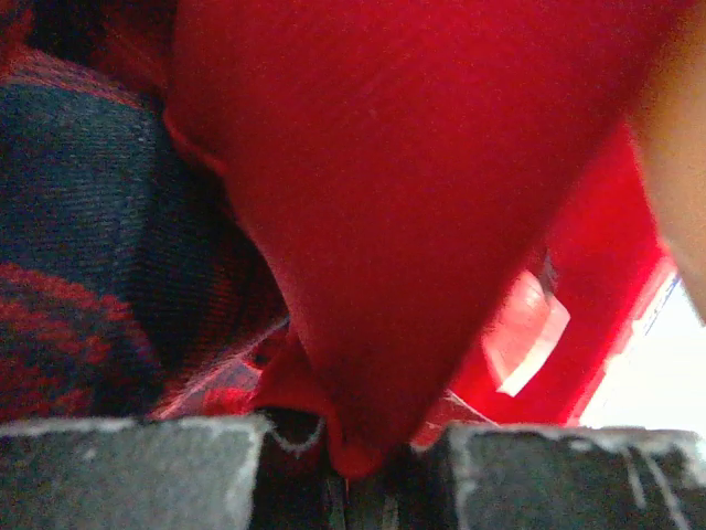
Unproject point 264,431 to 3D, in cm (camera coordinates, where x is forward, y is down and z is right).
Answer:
(3.4, 1.2, -0.6)

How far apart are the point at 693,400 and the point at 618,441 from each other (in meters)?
0.527

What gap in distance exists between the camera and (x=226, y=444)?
33mm

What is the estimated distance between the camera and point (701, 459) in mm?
31

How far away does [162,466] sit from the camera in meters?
0.032

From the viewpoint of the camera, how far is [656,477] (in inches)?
1.19

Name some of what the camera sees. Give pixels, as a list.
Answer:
- skirt [393,199]

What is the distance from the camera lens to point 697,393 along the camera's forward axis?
44.1 cm

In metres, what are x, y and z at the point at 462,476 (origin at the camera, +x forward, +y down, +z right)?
(0.031, 0.014, 0.007)

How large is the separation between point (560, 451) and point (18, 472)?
0.120ft

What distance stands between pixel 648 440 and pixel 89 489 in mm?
38

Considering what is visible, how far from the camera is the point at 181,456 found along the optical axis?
0.106 feet

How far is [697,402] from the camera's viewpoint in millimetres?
443

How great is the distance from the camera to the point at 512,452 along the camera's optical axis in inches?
1.25
